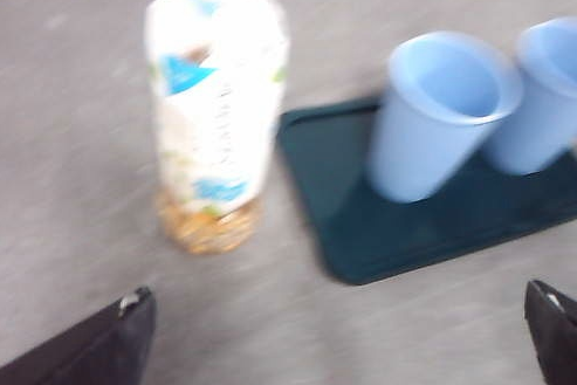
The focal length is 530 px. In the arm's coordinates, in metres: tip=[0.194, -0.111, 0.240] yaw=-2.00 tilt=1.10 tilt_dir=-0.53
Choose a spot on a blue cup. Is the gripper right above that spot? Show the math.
Blue cup: at (454, 88)
Spot straight below the gripper: below the image
Offset right in the image ≈ 0.111 m
Offset up in the image ≈ 0.258 m
Image right, in the arm's axes = (cos(yaw), sin(yaw)) = (cos(-2.00), sin(-2.00)) = (-0.416, -0.909)
Image up, in the arm's axes = (-sin(yaw), cos(yaw)) = (0.909, -0.416)
Move = offset right * image right + offset up * image up = 0.111 * (-0.416, -0.909) + 0.258 * (0.909, -0.416) = (0.188, -0.208) m
Goal = tip + move = (0.194, -0.111) + (0.188, -0.208) = (0.382, -0.319) m
Distance to move = sqrt(0.188^2 + (-0.208)^2) = 0.280 m
Lined up (within 0.02 m)? 0.280 >= 0.02, so no
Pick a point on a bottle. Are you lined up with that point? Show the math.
Bottle: at (218, 41)
Spot straight below the gripper: below the image
Offset right in the image ≈ -0.049 m
Offset up in the image ≈ 0.135 m
Image right, in the arm's axes = (cos(yaw), sin(yaw)) = (cos(-2.00), sin(-2.00)) = (-0.416, -0.909)
Image up, in the arm's axes = (-sin(yaw), cos(yaw)) = (0.909, -0.416)
Move = offset right * image right + offset up * image up = -0.049 * (-0.416, -0.909) + 0.135 * (0.909, -0.416) = (0.143, -0.012) m
Goal = tip + move = (0.194, -0.111) + (0.143, -0.012) = (0.337, -0.123) m
Distance to move = sqrt(0.143^2 + (-0.012)^2) = 0.144 m
Lined up (within 0.02 m)? 0.144 >= 0.02, so no
